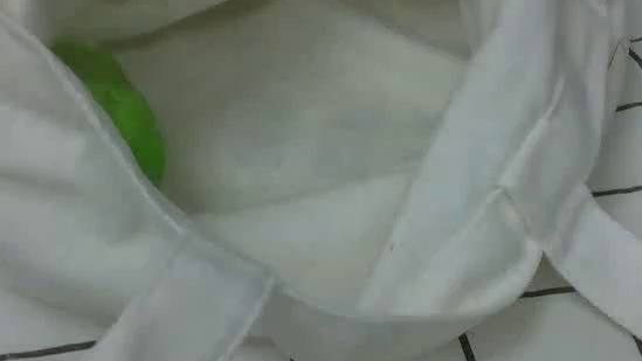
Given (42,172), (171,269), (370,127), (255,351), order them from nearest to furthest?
(171,269) < (42,172) < (255,351) < (370,127)

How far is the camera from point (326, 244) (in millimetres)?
295

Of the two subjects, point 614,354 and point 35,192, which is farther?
point 614,354

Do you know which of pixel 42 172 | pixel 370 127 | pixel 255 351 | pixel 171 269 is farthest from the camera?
pixel 370 127

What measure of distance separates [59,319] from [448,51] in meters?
0.166

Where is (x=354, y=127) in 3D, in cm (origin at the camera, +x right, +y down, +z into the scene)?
(1.1, -1.8, 35.8)

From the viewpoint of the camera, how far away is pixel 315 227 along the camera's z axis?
0.983 ft

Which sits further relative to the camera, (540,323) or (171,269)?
(540,323)

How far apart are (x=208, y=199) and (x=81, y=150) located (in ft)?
0.297

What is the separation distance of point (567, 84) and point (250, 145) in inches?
4.37

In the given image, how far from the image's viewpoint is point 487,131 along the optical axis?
27.4cm

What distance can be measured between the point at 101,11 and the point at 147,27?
0.066 ft

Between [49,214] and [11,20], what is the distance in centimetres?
4.8

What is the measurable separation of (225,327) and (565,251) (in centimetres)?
10.4

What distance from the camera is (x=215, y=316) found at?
8.88 inches

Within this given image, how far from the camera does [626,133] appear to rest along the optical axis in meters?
0.355

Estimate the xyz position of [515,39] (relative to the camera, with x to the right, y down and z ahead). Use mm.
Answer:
(51, -37, 279)

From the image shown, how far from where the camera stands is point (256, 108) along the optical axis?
1.197ft

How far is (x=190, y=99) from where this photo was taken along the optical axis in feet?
1.203

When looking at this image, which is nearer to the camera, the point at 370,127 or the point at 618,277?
the point at 618,277

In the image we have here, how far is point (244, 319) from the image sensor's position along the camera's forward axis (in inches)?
8.98

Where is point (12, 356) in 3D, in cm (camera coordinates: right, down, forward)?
(-8.5, 4.9, 29.1)

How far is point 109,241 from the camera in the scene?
10.11 inches
